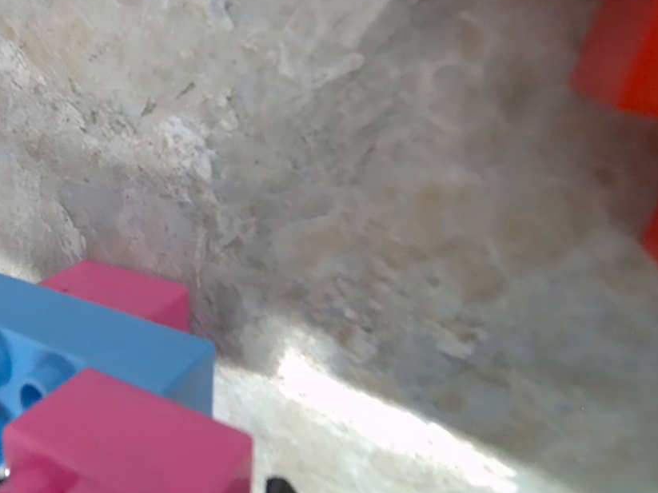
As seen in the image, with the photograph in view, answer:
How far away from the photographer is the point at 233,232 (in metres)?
0.119

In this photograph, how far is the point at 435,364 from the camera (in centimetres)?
11.8

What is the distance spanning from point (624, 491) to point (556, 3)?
78 mm

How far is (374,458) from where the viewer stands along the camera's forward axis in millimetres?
127

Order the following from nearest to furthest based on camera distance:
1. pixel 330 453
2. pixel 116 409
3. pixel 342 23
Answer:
pixel 116 409 < pixel 342 23 < pixel 330 453

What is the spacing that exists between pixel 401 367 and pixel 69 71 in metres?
0.095

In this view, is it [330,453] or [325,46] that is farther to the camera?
[330,453]

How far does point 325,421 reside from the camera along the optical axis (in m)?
0.127

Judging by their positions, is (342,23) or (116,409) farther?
(342,23)

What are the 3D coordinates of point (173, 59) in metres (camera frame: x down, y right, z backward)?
(-0.038, -0.033, -0.110)

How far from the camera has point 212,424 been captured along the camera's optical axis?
0.256ft

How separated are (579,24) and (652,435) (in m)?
0.064

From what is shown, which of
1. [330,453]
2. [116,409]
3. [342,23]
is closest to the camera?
[116,409]

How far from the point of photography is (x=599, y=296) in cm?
10.9

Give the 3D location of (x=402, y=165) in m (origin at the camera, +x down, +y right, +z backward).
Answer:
(-0.014, 0.012, -0.108)

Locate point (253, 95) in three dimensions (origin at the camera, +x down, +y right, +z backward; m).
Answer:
(-0.029, -0.015, -0.109)

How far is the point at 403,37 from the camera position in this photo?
0.334 ft

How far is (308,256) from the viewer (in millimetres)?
117

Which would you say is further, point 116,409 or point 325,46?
point 325,46

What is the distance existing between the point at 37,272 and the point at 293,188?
0.251 feet

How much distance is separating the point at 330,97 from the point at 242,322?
0.050m

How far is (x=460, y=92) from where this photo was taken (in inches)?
4.05

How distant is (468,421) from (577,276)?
0.032 metres
